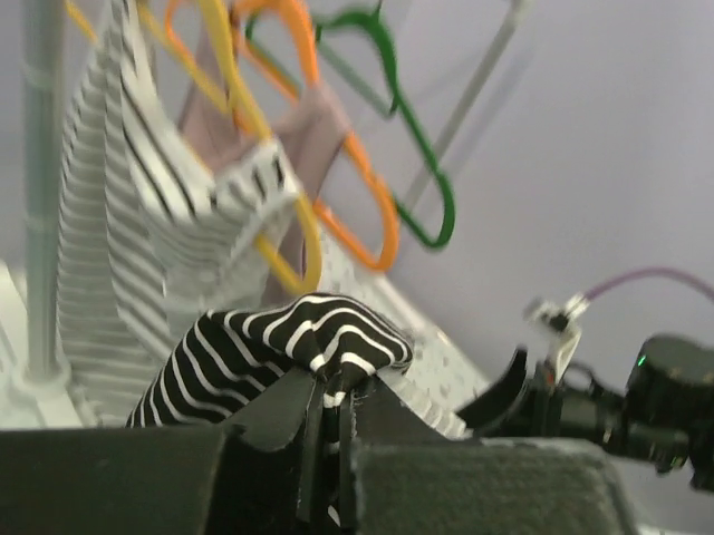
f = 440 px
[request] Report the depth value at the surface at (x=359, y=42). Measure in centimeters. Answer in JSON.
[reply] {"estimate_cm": 76.7}
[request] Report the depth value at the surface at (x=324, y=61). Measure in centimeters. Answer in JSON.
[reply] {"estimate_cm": 73.9}
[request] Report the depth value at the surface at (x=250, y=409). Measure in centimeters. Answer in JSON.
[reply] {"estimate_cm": 8.2}
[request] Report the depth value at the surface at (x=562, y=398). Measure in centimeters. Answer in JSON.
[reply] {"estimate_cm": 37.7}
